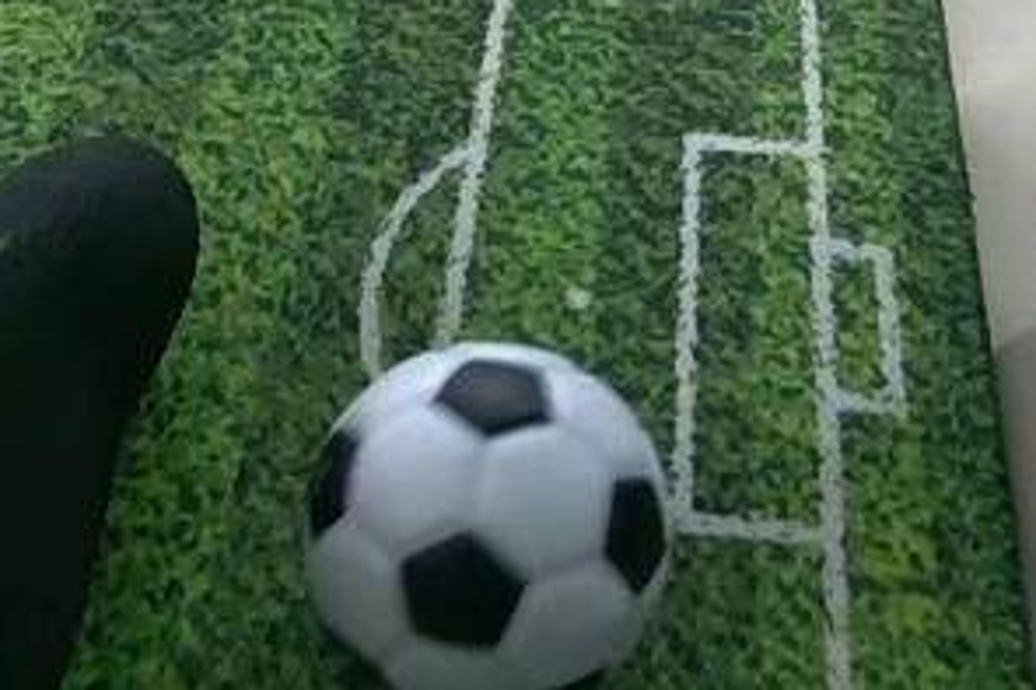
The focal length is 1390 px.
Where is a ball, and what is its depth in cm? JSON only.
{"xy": [484, 488], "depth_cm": 7.8}
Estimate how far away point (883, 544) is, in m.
0.10
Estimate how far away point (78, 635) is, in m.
0.09
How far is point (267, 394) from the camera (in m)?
0.10
